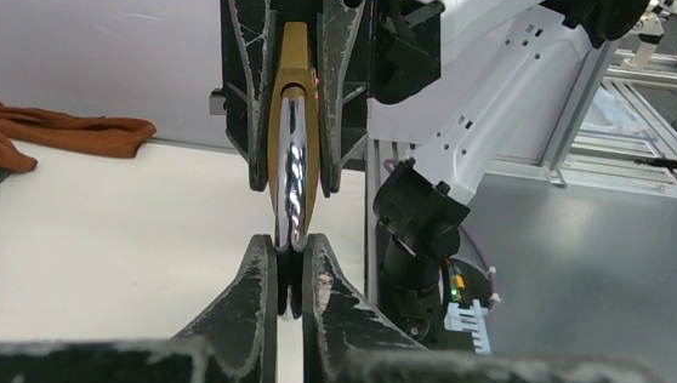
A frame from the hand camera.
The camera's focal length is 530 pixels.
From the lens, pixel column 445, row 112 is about 83.7 cm away.
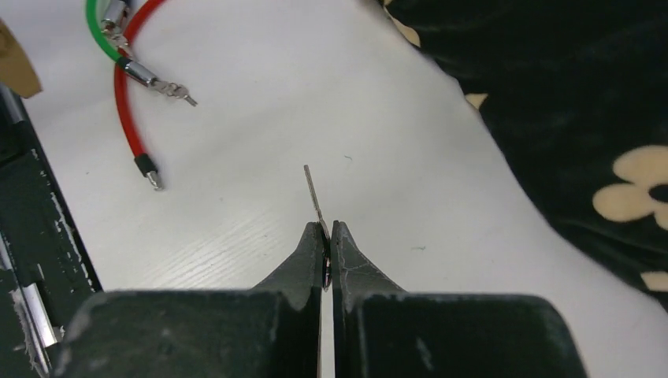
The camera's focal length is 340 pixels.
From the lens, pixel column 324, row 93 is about 45.5 cm away.
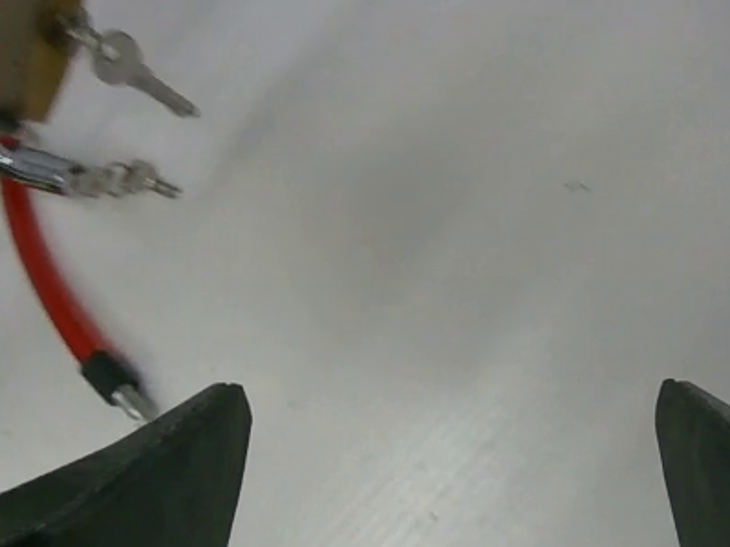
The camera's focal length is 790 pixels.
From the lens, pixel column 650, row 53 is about 34.3 cm away.
